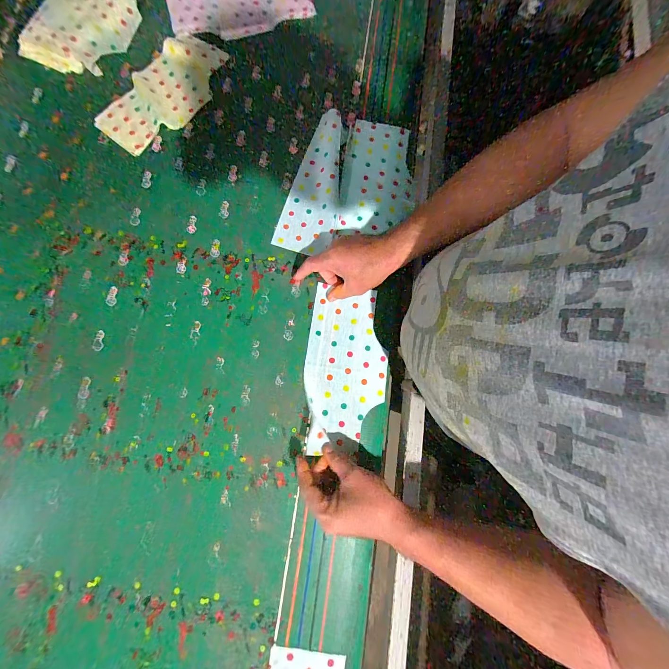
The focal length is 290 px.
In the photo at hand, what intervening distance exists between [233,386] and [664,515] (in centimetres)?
46.3

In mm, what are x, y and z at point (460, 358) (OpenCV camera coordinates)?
(124, 24, 287)

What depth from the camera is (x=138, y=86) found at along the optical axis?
1.840ft

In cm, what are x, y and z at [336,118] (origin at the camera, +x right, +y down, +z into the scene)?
(0.3, -40.8, 55.2)

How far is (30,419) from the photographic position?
453 mm

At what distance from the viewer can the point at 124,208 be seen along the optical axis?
535mm

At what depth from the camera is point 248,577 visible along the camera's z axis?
424 mm

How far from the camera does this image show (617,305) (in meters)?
0.18

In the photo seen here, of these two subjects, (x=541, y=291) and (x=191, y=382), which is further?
(x=191, y=382)

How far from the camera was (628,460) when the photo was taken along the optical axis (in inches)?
6.75

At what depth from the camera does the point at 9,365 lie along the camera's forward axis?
46.4 cm

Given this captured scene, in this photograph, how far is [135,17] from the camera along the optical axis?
615 mm

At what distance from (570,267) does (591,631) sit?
1.085 ft

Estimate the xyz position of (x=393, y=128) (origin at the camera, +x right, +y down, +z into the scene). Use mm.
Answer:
(117, -408, 578)

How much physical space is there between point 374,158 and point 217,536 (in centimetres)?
69.5

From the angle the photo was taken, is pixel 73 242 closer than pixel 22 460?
No

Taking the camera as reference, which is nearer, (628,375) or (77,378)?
(628,375)

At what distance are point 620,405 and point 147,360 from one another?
0.57 metres

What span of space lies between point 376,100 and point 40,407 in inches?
35.36

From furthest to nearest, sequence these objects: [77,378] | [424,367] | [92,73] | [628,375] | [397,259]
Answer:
[92,73]
[77,378]
[397,259]
[424,367]
[628,375]

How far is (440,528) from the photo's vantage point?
1.113 feet

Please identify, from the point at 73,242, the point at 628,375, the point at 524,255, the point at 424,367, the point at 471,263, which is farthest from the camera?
the point at 73,242

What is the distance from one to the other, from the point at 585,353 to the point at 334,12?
1294mm
